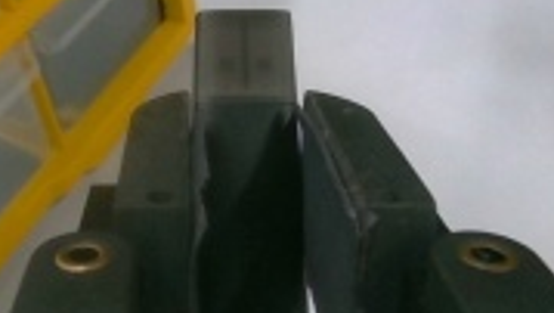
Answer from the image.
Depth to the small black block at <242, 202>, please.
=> About 8.8 cm.
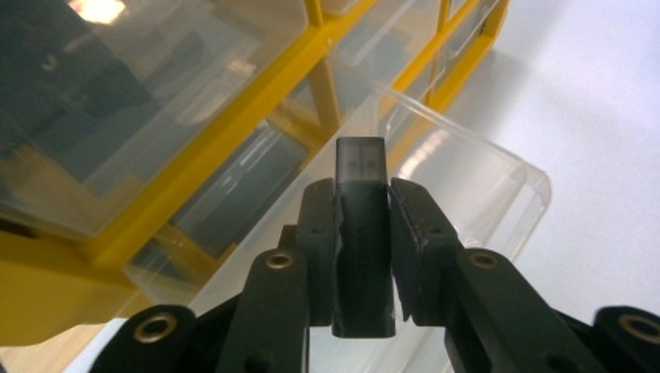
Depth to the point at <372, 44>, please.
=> About 16.0 cm.
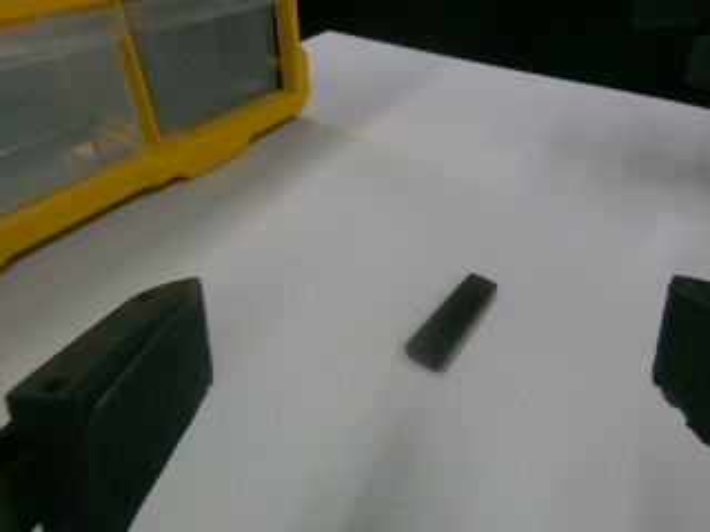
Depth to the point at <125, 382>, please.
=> About 6.7 cm.
